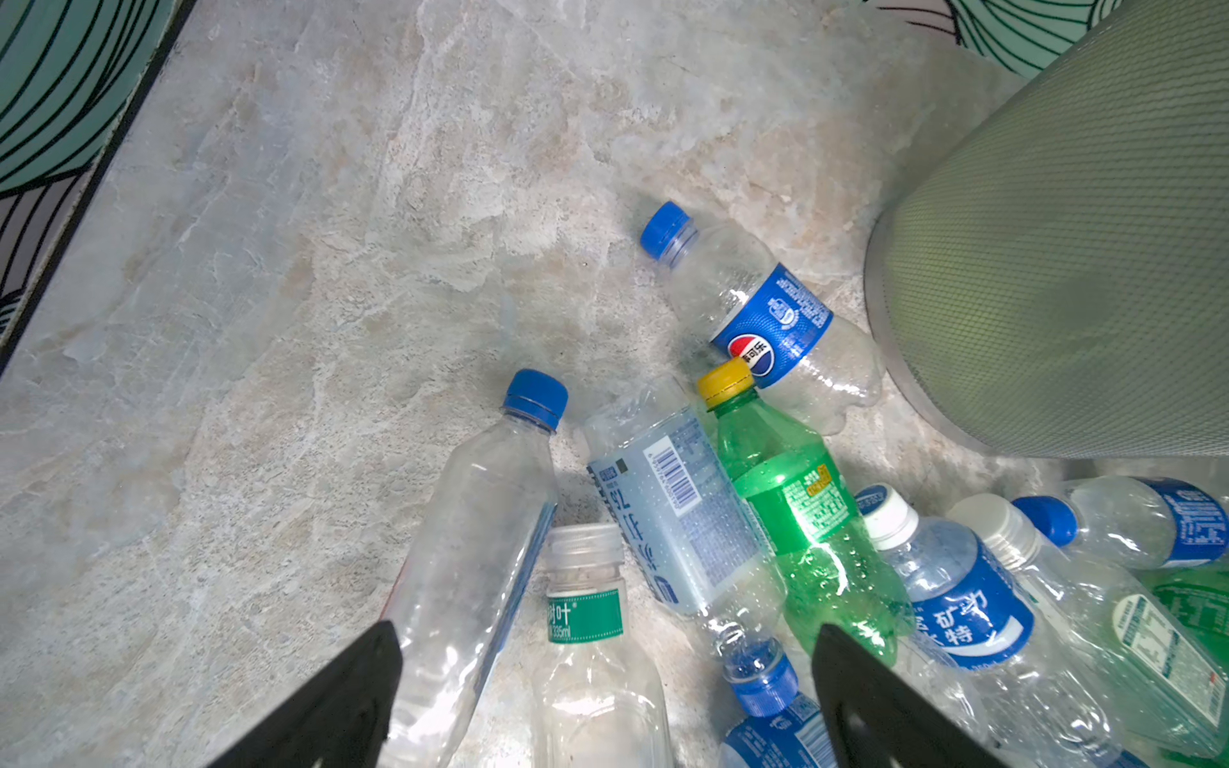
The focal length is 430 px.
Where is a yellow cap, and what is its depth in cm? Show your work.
Position in the image: (727, 379)
Endpoints: (700, 395), (749, 369)
Size in the image = √((749 − 700)² + (395 − 369)²) = 55 px
True size ≈ 3.0 cm
Depth = focal length × true size ÷ size in the image = 430 × 3.0 ÷ 55 = 23.5 cm
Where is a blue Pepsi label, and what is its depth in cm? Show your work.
Position in the image: (774, 331)
Endpoints: (745, 304), (805, 356)
Size in the image = √((805 − 745)² + (356 − 304)²) = 79 px
True size ≈ 4.1 cm
Depth = focal length × true size ÷ size in the image = 430 × 4.1 ÷ 79 = 22.3 cm
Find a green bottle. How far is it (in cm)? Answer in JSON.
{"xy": [847, 590], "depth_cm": 21.2}
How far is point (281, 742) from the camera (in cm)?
6.2
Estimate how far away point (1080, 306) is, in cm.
21.5
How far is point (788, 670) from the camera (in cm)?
21.3
